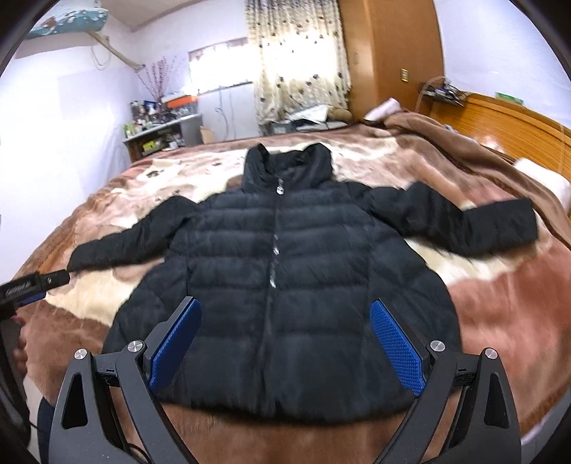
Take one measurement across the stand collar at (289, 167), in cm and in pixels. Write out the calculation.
Actual span ≈ 25.4 cm
Edge pixels: (244, 168), (332, 167)
Span in the image = √((332 − 244)² + (168 − 167)²) = 88 px
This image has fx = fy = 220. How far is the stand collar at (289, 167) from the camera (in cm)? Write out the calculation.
Depth = focal length × actual span / span in the image = 220 × 25.4 / 88 = 63.5 cm
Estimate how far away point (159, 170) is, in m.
1.004
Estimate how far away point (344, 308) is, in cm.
26.3
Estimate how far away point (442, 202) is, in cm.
38.4
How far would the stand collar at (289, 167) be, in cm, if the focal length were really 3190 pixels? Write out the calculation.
Depth = focal length × actual span / span in the image = 3190 × 25.4 / 88 = 920.8 cm
